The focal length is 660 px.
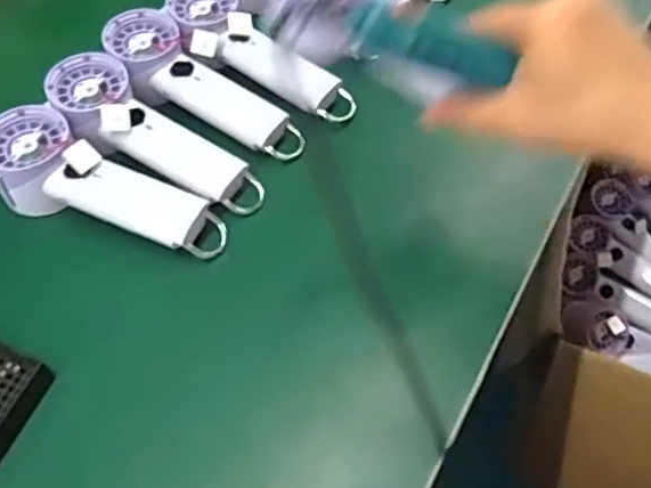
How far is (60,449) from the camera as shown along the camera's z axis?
48.9 cm

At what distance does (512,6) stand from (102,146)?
33.2 cm

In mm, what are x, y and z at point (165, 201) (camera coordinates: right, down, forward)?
(-118, -33, 483)

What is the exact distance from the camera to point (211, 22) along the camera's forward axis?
554 millimetres

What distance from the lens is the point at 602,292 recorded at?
1009mm

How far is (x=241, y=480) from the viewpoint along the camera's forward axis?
1.822 ft

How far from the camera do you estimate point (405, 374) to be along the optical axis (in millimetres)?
593

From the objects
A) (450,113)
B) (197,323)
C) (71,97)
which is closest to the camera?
(450,113)

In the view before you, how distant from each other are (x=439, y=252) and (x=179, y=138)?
243 millimetres

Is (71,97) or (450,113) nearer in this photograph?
(450,113)

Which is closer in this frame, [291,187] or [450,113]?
[450,113]

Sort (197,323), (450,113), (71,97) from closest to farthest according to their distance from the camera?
1. (450,113)
2. (71,97)
3. (197,323)

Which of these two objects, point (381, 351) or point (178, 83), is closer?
point (178, 83)

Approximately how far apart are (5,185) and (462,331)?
38.7 centimetres

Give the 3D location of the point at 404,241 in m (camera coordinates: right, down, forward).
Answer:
(0.069, -0.005, 0.589)

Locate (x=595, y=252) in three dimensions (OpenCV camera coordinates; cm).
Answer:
(41.9, 0.8, 103.9)

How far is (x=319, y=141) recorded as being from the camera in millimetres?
581

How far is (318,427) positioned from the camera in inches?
22.96

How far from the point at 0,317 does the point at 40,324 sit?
0.093 ft

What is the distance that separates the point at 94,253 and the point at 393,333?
26.3 centimetres

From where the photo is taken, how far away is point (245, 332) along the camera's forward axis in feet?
1.919

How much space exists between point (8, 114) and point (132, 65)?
104mm

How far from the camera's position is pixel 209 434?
21.88 inches
